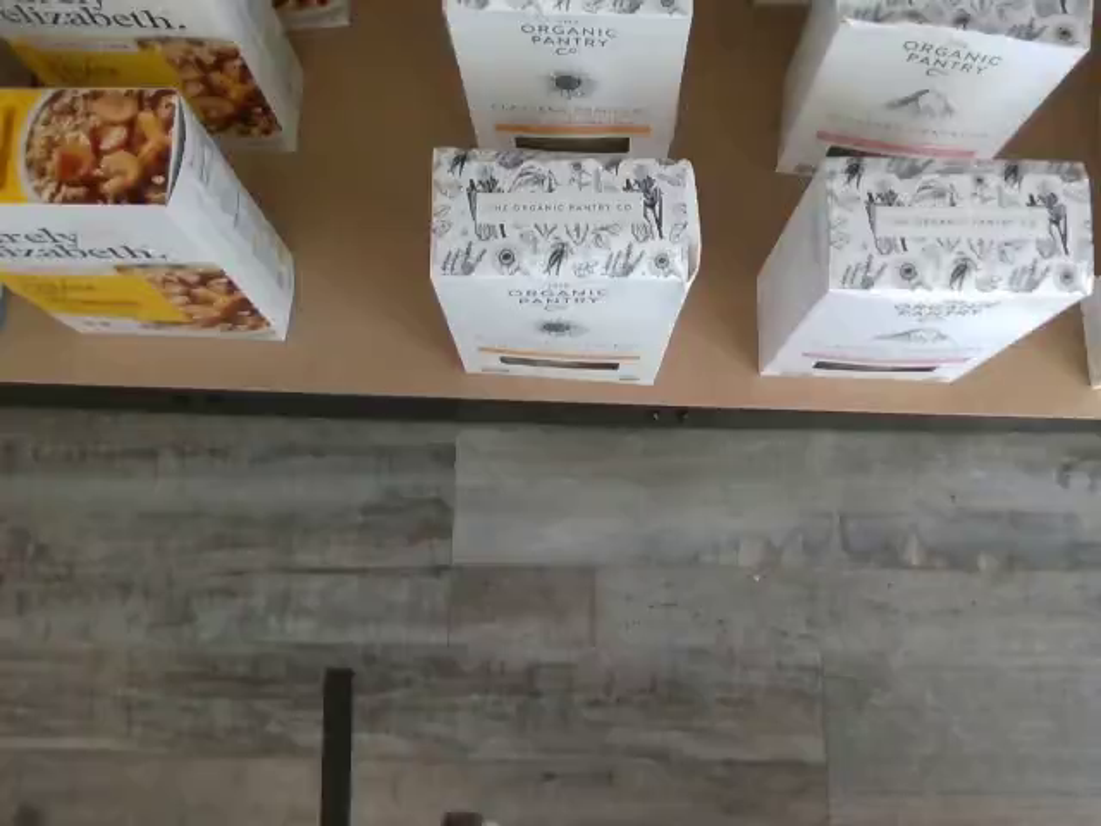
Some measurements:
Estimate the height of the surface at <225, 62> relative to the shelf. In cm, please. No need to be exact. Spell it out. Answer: Eleven centimetres
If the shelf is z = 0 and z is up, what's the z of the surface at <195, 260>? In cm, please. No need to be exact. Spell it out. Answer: Fourteen centimetres
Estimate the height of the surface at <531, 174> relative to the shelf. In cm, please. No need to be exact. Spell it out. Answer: Nineteen centimetres
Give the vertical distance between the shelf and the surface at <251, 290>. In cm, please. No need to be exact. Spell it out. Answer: Eight centimetres
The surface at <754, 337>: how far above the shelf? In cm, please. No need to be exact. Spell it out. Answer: Zero centimetres
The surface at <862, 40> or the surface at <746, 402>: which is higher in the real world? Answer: The surface at <862, 40>
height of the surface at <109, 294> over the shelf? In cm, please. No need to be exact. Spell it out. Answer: Nine centimetres
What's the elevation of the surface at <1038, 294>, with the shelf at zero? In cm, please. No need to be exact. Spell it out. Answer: Eighteen centimetres
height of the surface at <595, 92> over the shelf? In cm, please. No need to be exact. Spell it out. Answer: Eleven centimetres
